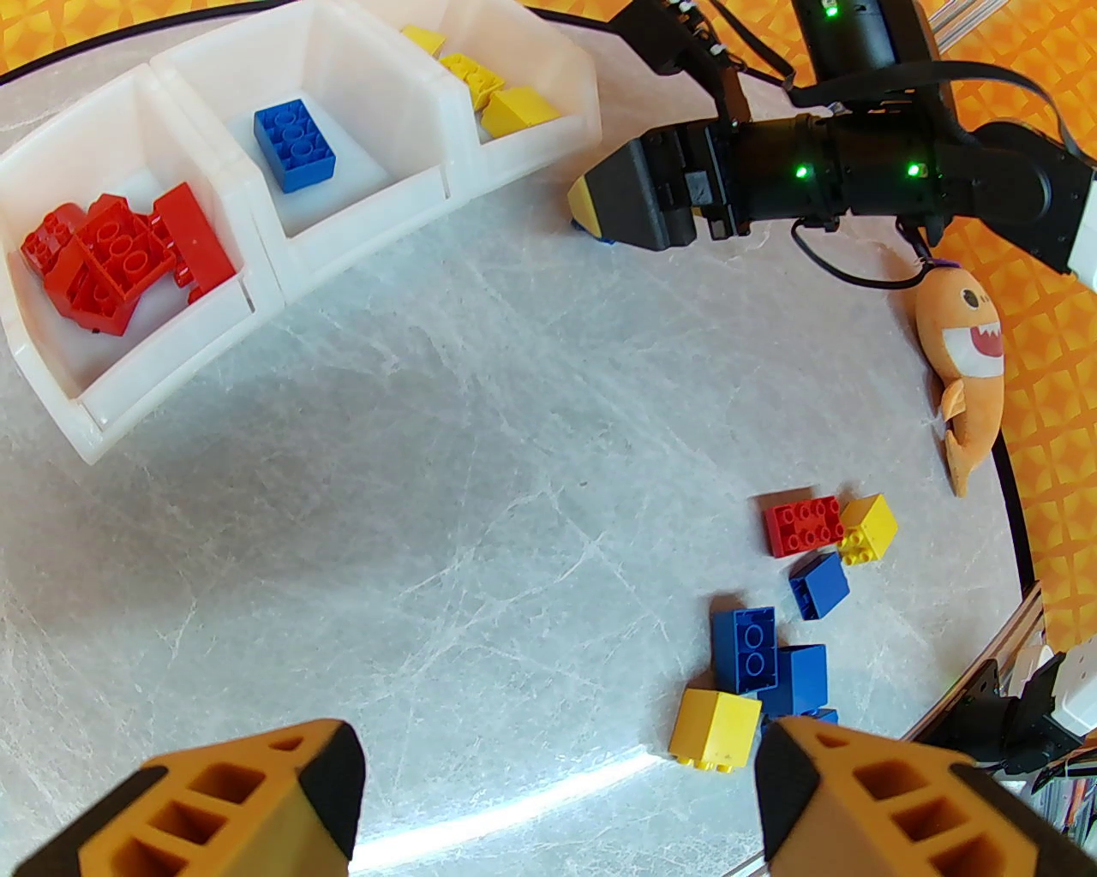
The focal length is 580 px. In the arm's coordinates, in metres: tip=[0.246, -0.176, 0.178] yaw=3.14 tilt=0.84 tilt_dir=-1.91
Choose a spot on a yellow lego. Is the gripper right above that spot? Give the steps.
Yellow lego: pixel (717, 723)
Where the gripper would land: (386, 667)
Error right in the image ~ 0.158 m
Error up in the image ~ -0.034 m
Image right, in the arm's axes = (cos(yaw), sin(yaw)) = (cos(3.14), sin(3.14)) = (-1.000, 0.002)
Image up, in the arm's axes = (-sin(yaw), cos(yaw)) = (-0.002, -1.000)
Move = error right * image right + error up * image up = 0.158 * (-1.000, 0.002) + (-0.034) * (-0.002, -1.000) = (-0.158, 0.034) m
Goal = tip + move = (0.246, -0.176) + (-0.158, 0.034) = (0.088, -0.142) m
Distance to move = sqrt((-0.158)**2 + 0.034**2) = 0.162 m
Lined up (within 0.02 m)? 0.162 >= 0.02, so no
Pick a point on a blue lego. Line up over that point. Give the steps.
Blue lego: pixel (295, 147)
Where the gripper would land: (386, 667)
Error right in the image ~ -0.085 m
Error up in the image ~ 0.269 m
Image right, in the arm's axes = (cos(yaw), sin(yaw)) = (cos(3.14), sin(3.14)) = (-1.000, 0.002)
Image up, in the arm's axes = (-sin(yaw), cos(yaw)) = (-0.002, -1.000)
Move = error right * image right + error up * image up = -0.085 * (-1.000, 0.002) + 0.269 * (-0.002, -1.000) = (0.084, -0.269) m
Goal = tip + move = (0.246, -0.176) + (0.084, -0.269) = (0.330, -0.445) m
Distance to move = sqrt(0.084**2 + (-0.269)**2) = 0.282 m
Lined up to begin with (within 0.02 m)? 0.282 >= 0.02, so no
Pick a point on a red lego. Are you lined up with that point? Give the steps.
Red lego: pixel (798, 527)
Where the gripper would land: (386, 667)
Error right in the image ~ 0.237 m
Error up in the image ~ 0.073 m
Image right, in the arm's axes = (cos(yaw), sin(yaw)) = (cos(3.14), sin(3.14)) = (-1.000, 0.002)
Image up, in the arm's axes = (-sin(yaw), cos(yaw)) = (-0.002, -1.000)
Move = error right * image right + error up * image up = 0.237 * (-1.000, 0.002) + 0.073 * (-0.002, -1.000) = (-0.237, -0.073) m
Goal = tip + move = (0.246, -0.176) + (-0.237, -0.073) = (0.009, -0.249) m
Distance to move = sqrt((-0.237)**2 + (-0.073)**2) = 0.248 m
Lined up (within 0.02 m)? 0.248 >= 0.02, so no
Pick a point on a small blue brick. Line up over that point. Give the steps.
Small blue brick: pixel (744, 635)
Where the gripper would land: (386, 667)
Error right in the image ~ 0.185 m
Error up in the image ~ 0.011 m
Image right, in the arm's axes = (cos(yaw), sin(yaw)) = (cos(3.14), sin(3.14)) = (-1.000, 0.002)
Image up, in the arm's axes = (-sin(yaw), cos(yaw)) = (-0.002, -1.000)
Move = error right * image right + error up * image up = 0.185 * (-1.000, 0.002) + 0.011 * (-0.002, -1.000) = (-0.185, -0.011) m
Goal = tip + move = (0.246, -0.176) + (-0.185, -0.011) = (0.061, -0.187) m
Distance to move = sqrt((-0.185)**2 + (-0.011)**2) = 0.185 m
Lined up to begin with (within 0.02 m)? 0.185 >= 0.02, so no
